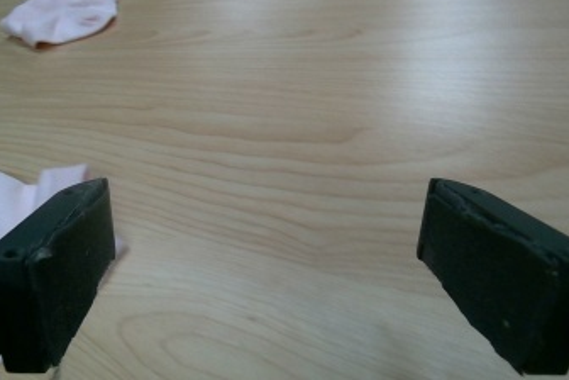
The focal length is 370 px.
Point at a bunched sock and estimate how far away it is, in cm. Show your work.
Position in the image: (60, 14)
Endpoints: (0, 20), (116, 7)
Size in pixels = sqrt((116 - 0)^2 + (20 - 7)^2) = 117 px
Real size ≈ 11.6 cm
Depth = focal length * real size / size in pixels = 370 * 11.6 / 117 = 36.7 cm
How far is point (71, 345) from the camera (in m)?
0.148
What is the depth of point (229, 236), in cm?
16.8
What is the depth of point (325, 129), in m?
0.199
